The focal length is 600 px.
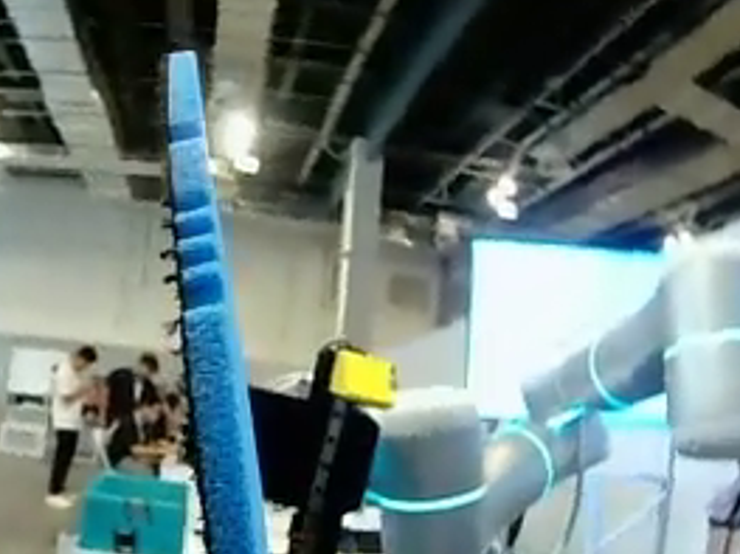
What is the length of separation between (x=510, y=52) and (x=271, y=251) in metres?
4.448

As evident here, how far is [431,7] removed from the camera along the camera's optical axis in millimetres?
5263

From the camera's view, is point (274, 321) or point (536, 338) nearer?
point (536, 338)

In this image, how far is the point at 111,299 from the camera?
780.7 centimetres

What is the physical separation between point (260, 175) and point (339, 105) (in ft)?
7.220

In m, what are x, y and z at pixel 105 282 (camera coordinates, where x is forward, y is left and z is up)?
(7.866, 3.727, -0.025)

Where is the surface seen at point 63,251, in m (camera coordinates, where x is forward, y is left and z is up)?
(7.912, 4.451, 0.460)

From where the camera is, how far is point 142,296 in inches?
310.19

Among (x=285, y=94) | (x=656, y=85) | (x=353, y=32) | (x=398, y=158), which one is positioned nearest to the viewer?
(x=656, y=85)

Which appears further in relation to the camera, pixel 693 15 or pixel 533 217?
pixel 533 217

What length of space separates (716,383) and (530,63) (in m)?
5.970

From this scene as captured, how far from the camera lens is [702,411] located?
420mm

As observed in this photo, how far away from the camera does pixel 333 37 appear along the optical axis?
6.164 metres

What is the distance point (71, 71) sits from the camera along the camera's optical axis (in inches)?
255.69

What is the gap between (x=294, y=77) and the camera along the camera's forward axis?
22.845 feet

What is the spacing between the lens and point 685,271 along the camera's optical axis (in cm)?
46.6

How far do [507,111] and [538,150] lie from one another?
2.764 ft

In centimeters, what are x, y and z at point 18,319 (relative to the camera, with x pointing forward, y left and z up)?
(752.9, 505.3, -51.6)

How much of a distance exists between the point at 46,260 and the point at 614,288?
8.058 meters

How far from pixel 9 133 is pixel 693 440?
32.524ft

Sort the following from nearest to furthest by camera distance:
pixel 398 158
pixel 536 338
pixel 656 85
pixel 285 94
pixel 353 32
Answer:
pixel 536 338 → pixel 656 85 → pixel 353 32 → pixel 285 94 → pixel 398 158

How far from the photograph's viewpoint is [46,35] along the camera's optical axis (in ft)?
19.047

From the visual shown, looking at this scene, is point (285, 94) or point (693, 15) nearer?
point (693, 15)
